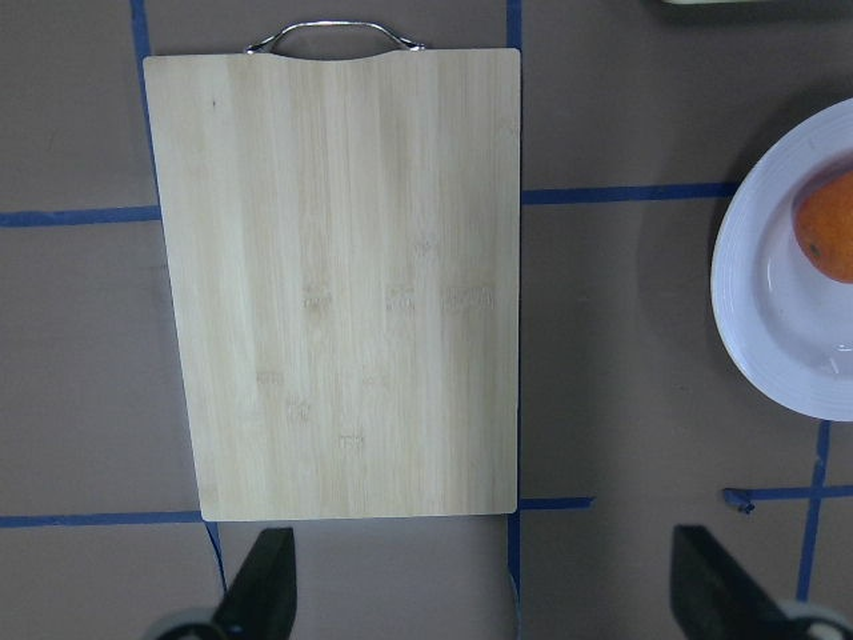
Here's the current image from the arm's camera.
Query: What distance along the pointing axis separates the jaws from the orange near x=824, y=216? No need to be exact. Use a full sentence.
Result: Looking down the gripper's axis, the fingertips are behind the orange near x=824, y=216 by 24 cm.
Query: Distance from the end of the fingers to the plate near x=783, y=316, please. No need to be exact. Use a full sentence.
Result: The gap from the gripper tips to the plate near x=783, y=316 is around 37 cm.
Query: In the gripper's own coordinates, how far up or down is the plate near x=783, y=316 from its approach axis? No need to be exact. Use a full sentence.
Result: The TCP, moving up or down in the tool frame to center on the plate near x=783, y=316, needs to go 3 cm up.
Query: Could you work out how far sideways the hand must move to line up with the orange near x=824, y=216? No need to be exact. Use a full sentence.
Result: The horizontal offset in the image from the tool tip to the orange near x=824, y=216 is 24 cm to the right.
